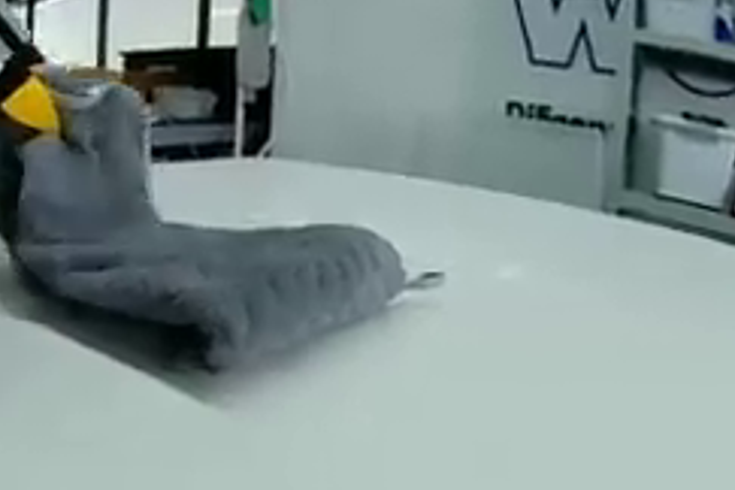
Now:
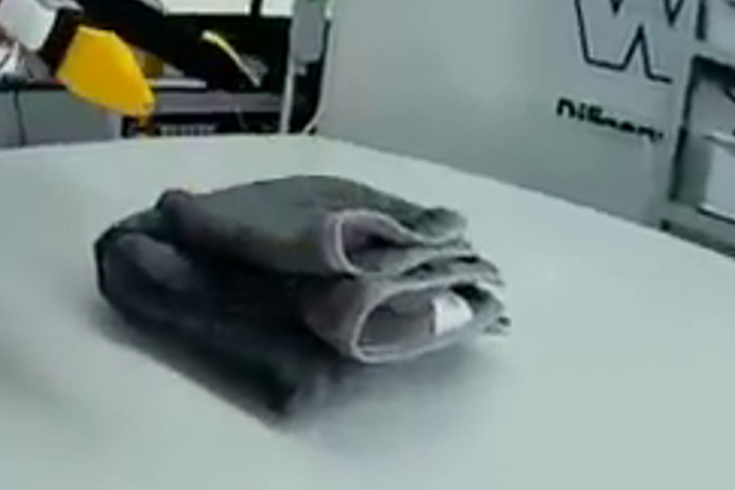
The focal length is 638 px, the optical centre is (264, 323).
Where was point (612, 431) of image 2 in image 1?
[556, 384]
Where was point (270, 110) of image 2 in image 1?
[222, 139]
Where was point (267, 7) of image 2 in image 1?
[213, 39]
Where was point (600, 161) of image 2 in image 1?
[552, 157]
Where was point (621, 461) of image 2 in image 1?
[566, 409]
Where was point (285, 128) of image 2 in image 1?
[239, 154]
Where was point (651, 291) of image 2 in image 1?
[599, 265]
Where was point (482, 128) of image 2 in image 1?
[433, 138]
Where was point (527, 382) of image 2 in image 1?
[469, 349]
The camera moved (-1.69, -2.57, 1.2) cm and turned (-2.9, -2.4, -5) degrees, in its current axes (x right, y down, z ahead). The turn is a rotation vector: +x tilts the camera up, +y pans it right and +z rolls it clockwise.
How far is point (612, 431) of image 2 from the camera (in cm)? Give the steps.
In image 1: (556, 384)
Lens distortion: too large to triangulate
Estimated depth ~ 29.8 cm
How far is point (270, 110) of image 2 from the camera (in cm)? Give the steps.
In image 1: (222, 139)
Lens distortion: too large to triangulate
Estimated depth ~ 284.8 cm
